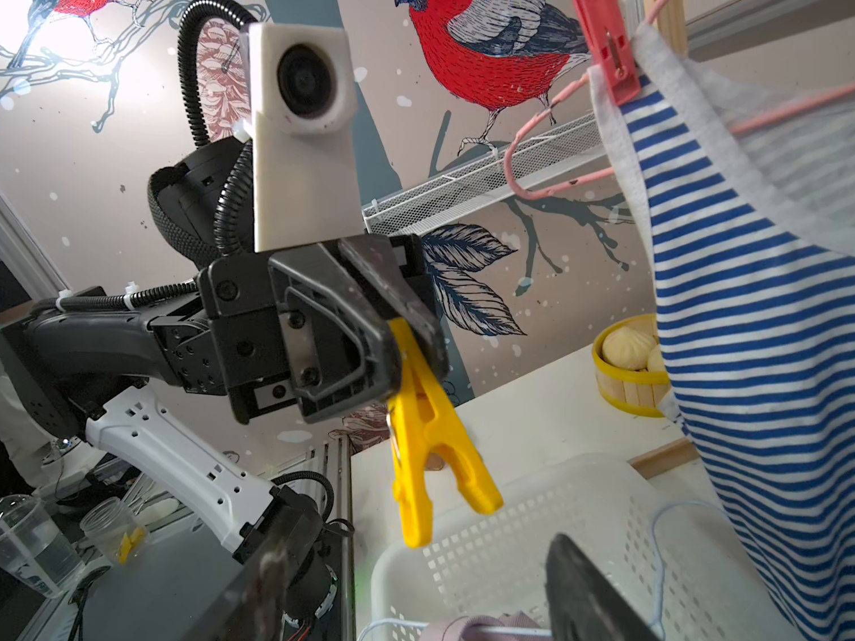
Out of the white basket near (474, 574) and the yellow clothespin near (425, 425), the TCP is closer to the yellow clothespin.
With the gripper as reference, the red clothespin near (602, 29) sits to the right.
Seen from the hand camera, aiming at the red clothespin near (602, 29) calls for a shift up.
